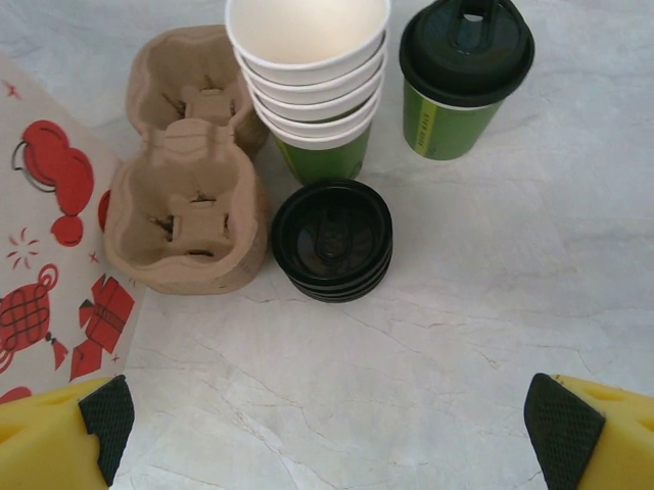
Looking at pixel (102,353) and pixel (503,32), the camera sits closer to pixel (503,32).
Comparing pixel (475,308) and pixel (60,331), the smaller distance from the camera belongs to pixel (60,331).
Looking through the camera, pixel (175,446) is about 307 millimeters away.
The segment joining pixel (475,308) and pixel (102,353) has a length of 291 millimeters.
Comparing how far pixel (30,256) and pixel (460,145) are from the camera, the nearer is pixel (30,256).
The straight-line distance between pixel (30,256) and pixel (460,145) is 311 millimeters.
